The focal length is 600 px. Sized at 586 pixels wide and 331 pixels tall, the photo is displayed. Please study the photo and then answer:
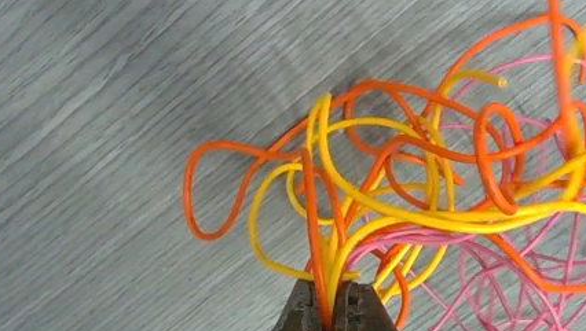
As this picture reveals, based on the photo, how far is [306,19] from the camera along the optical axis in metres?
0.164

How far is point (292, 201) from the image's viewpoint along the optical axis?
18.1 cm

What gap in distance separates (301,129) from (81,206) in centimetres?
6.7

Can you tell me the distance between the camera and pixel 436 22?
167mm

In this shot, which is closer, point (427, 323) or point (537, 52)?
point (537, 52)

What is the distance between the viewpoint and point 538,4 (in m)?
0.168

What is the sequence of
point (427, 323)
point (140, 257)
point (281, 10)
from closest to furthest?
point (281, 10)
point (140, 257)
point (427, 323)

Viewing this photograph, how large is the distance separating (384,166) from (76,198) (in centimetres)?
8.8

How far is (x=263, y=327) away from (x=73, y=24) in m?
0.108

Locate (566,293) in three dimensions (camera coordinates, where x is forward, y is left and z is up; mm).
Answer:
(206, -100, -47)

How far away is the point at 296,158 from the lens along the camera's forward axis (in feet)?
0.579

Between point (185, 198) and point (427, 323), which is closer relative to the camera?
point (185, 198)

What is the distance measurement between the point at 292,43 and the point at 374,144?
38mm

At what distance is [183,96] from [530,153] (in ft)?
0.352

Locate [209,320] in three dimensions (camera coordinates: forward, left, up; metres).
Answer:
(0.194, 0.027, -0.051)

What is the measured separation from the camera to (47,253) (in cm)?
18.0

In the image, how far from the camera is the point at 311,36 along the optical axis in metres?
0.166

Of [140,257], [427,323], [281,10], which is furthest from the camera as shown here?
[427,323]

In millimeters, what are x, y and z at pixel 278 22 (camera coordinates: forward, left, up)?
(163, 3, 38)

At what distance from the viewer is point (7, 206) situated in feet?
0.570

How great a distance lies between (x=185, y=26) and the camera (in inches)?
6.36

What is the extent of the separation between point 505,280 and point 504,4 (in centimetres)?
9.4

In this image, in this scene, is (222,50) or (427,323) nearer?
(222,50)
